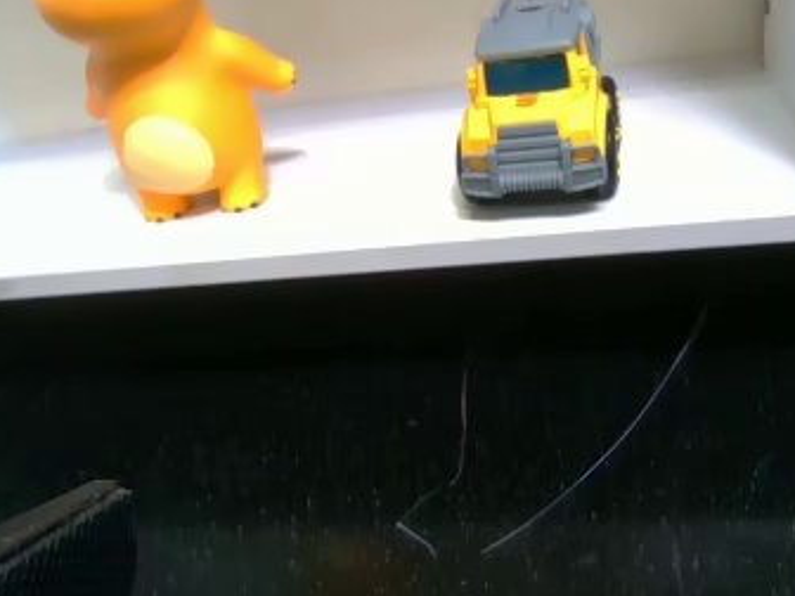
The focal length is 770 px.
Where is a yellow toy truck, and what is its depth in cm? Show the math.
Location: (540, 133)
Edges: (469, 94), (616, 94)
Apparent size = 616 - 469 = 147 px
Physical size ≈ 5.8 cm
Depth = focal length * physical size / apparent size = 770 * 5.8 / 147 = 30.4 cm
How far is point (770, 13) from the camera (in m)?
0.391
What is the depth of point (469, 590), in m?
0.271
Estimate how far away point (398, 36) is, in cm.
45.7
